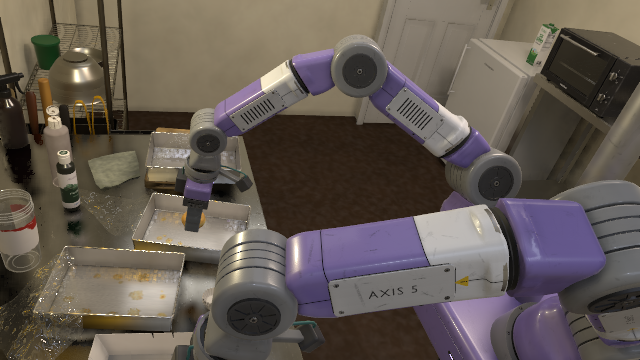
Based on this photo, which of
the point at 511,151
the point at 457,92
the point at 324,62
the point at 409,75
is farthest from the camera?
the point at 409,75

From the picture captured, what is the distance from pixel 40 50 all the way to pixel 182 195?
2.671 ft

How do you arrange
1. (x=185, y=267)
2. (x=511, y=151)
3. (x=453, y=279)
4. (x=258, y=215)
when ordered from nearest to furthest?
(x=453, y=279) → (x=185, y=267) → (x=258, y=215) → (x=511, y=151)

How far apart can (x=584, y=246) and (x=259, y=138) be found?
9.461 feet

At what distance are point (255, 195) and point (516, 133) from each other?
1.851 metres

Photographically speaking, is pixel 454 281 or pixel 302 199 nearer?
pixel 454 281

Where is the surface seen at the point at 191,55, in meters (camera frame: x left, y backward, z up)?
(0.825, -3.038, 0.800)

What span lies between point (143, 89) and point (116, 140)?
5.846 ft

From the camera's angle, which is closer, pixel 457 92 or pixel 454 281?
pixel 454 281

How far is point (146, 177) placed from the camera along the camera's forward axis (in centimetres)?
129.5

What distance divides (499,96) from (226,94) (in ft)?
5.806

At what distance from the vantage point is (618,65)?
199.5 cm

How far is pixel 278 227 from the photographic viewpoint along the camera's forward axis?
98.01 inches

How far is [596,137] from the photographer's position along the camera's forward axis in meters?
2.817

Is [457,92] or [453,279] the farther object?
[457,92]

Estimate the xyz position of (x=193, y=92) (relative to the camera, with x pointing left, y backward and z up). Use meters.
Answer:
(0.854, -3.195, 0.591)

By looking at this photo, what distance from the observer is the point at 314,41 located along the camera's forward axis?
3208mm

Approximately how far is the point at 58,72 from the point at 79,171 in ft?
1.270

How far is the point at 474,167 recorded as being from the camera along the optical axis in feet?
2.797

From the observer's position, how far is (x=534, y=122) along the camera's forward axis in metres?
2.791

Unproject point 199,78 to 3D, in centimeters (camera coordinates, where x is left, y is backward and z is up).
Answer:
(80.2, -314.6, 67.5)

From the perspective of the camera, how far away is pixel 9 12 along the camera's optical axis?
4.847ft

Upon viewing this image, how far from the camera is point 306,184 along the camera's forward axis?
9.323 feet
